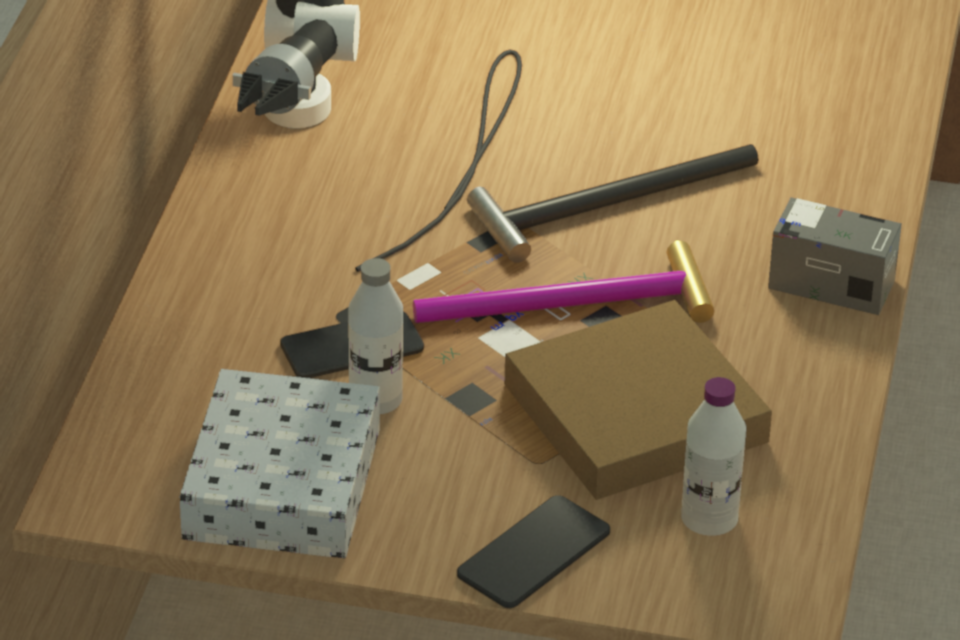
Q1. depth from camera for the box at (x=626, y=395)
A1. 3.59m.

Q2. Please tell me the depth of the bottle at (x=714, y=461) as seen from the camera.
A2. 3.43m.

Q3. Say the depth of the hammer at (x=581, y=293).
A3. 3.75m.

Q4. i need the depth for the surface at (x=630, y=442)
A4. 3.53m.

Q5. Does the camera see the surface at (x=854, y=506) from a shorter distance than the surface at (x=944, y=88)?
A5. Yes.

